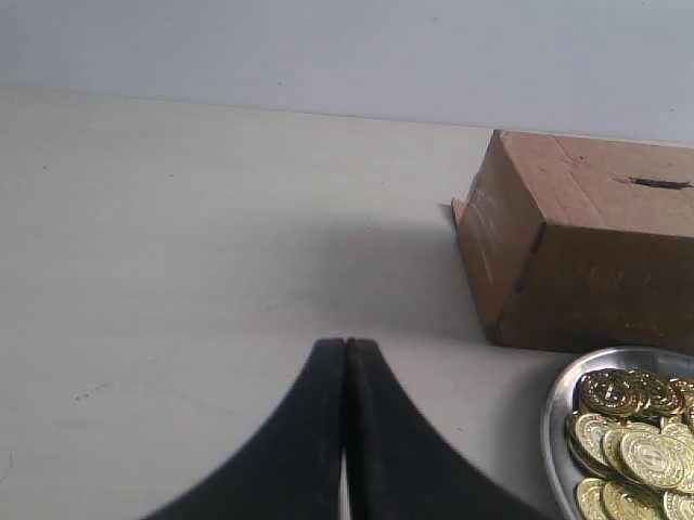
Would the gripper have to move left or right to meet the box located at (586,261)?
The answer is right.
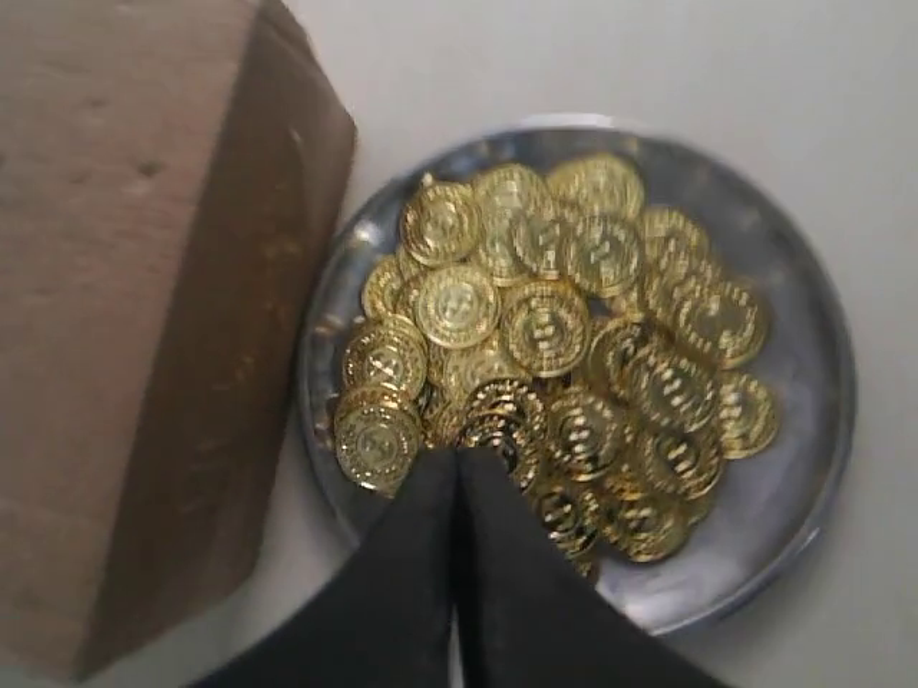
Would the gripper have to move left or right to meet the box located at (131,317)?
The answer is left.
